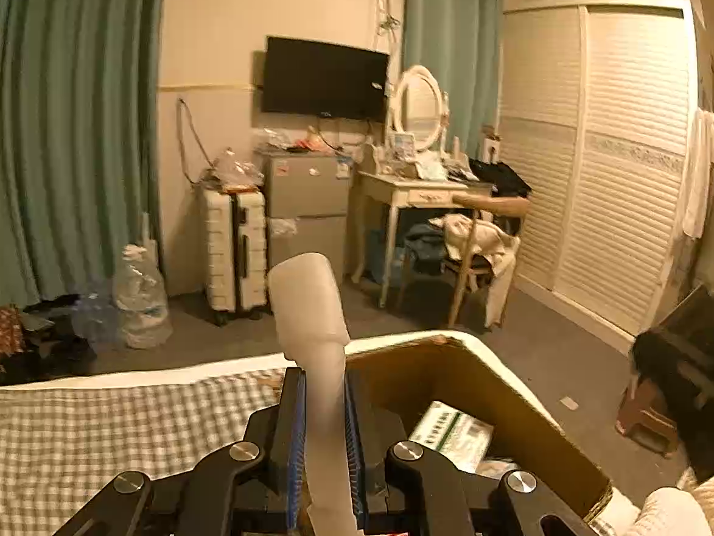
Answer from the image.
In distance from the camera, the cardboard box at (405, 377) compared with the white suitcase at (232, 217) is closer.
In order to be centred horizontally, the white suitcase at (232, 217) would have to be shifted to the right.
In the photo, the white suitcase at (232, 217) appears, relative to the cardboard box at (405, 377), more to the left.
